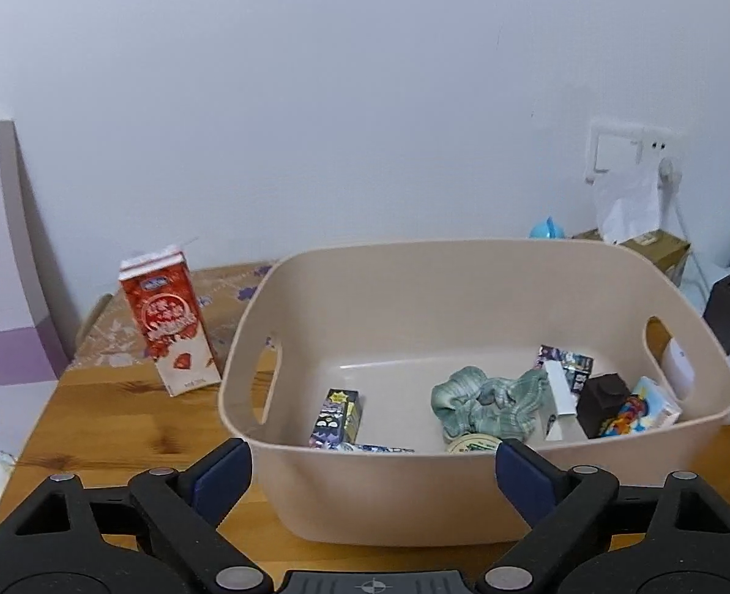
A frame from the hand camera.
the colourful carton at pixel (642, 410) range from camera: 257 mm
the white box at pixel (560, 406) range from camera: 308 mm
the black cube at pixel (601, 403) range from camera: 297 mm
the green cloth at pixel (481, 403) range from camera: 322 mm
the red milk carton at pixel (169, 319) range from camera: 363 mm
the wooden table at pixel (130, 425) range from camera: 369 mm
the dark patterned box at pixel (338, 419) depth from viewpoint: 330 mm
